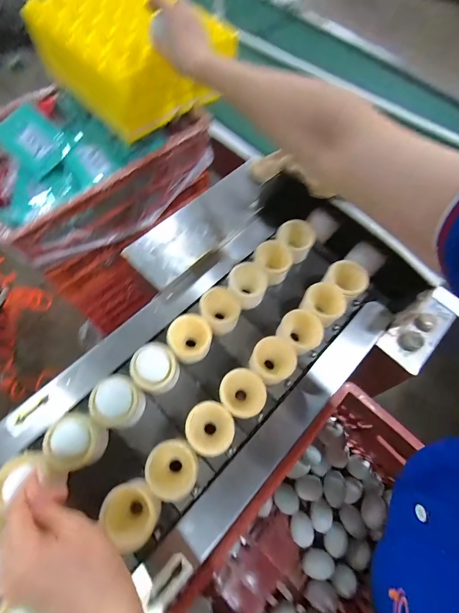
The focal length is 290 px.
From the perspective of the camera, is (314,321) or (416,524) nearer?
(416,524)

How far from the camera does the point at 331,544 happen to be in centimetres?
55.2

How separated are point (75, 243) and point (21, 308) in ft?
3.675

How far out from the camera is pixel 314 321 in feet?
1.454

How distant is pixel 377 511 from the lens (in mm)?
560

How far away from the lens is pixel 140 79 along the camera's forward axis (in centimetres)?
57.0

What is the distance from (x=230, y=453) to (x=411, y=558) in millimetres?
223

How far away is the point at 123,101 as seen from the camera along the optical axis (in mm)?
600

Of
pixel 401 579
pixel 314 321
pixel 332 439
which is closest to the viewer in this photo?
pixel 401 579

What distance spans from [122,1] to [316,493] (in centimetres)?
108.9

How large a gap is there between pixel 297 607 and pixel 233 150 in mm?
1042

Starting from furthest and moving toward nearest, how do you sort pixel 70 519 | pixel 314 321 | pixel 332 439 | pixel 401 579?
1. pixel 332 439
2. pixel 314 321
3. pixel 70 519
4. pixel 401 579

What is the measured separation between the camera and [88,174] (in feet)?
2.049

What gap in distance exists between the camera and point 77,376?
44.9cm

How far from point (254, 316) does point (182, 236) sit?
0.667 ft

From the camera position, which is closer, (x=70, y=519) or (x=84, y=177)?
(x=70, y=519)

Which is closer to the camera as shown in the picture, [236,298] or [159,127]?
[236,298]

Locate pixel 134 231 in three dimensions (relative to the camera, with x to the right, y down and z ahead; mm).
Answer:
(-217, -173, 669)

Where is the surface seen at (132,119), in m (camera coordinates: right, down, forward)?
(-0.211, -0.408, 0.634)

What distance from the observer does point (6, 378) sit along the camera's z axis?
131.0 centimetres

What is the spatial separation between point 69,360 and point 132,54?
1.309 metres

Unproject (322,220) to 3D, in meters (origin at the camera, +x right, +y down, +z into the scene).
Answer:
(0.179, -0.165, 0.560)

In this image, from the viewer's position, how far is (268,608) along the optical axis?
0.523 m
